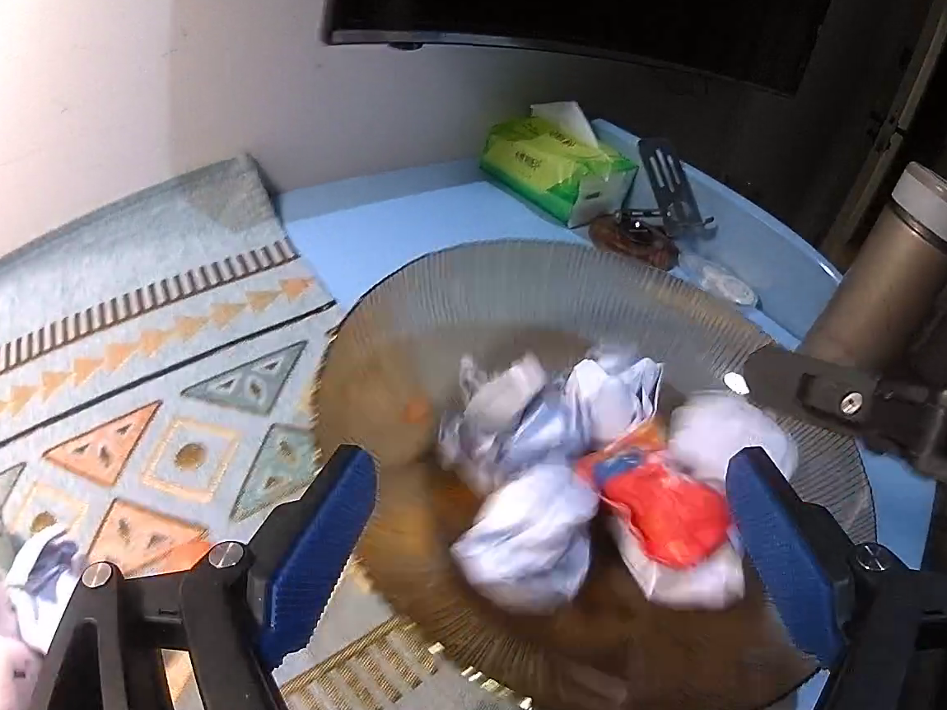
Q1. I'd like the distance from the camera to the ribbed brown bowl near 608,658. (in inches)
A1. ~6.9 in

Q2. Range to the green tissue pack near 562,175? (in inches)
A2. ~18.5 in

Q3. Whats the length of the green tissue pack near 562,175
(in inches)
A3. ~6.1 in

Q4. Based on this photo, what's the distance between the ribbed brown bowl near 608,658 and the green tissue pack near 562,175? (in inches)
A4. ~15.9 in

